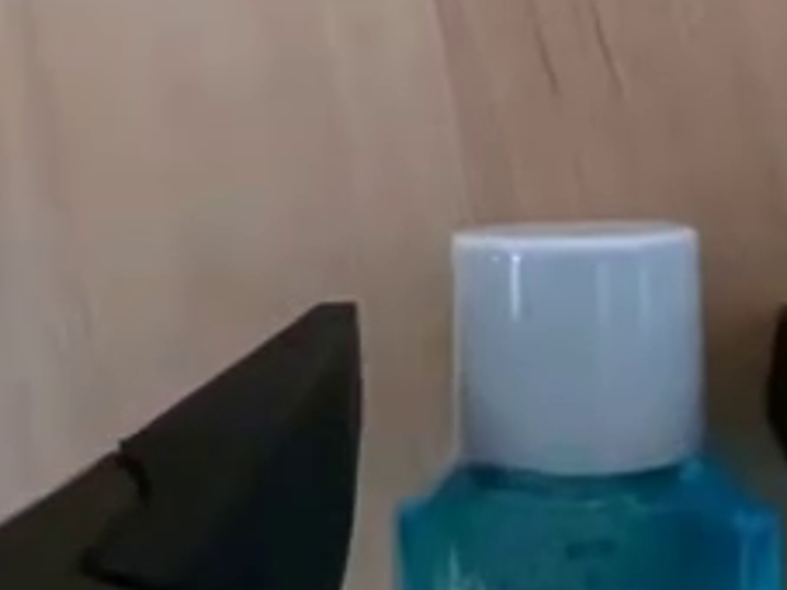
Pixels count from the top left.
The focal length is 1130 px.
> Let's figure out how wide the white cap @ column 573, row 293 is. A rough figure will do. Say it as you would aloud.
Two centimetres
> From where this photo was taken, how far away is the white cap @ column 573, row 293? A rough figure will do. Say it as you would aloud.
Nine centimetres
